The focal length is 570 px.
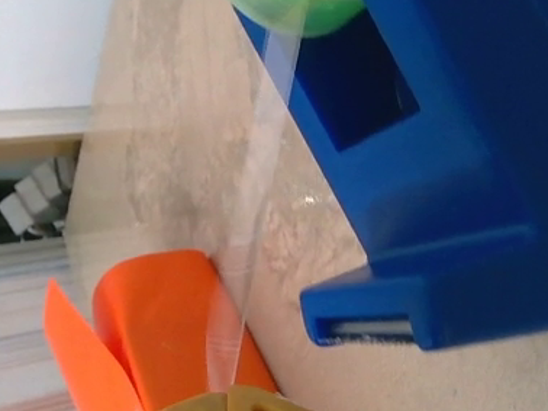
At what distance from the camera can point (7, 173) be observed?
338.9 cm

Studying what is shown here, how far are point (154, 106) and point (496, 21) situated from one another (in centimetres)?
34.8

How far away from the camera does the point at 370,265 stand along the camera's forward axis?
0.138 metres

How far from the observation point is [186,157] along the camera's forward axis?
380 millimetres

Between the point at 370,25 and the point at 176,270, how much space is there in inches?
8.89

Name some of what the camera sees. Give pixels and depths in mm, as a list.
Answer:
- orange paper (165, 330): 303 mm
- dispenser (492, 83): 105 mm

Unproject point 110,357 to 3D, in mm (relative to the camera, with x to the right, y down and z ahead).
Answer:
(-85, 79, 291)

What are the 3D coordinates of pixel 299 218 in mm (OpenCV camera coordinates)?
(11, 6, 261)

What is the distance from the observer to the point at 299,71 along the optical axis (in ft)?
0.446

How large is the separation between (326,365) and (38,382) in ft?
2.485

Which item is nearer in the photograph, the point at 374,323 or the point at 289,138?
the point at 374,323

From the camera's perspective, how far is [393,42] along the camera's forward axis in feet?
0.358

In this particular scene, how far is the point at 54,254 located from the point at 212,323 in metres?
0.720

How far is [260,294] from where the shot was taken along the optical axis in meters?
0.305

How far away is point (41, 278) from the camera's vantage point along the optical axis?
0.930 metres

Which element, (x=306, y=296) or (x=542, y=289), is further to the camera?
(x=306, y=296)

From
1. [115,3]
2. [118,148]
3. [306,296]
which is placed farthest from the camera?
[118,148]

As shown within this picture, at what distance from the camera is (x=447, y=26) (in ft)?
0.339
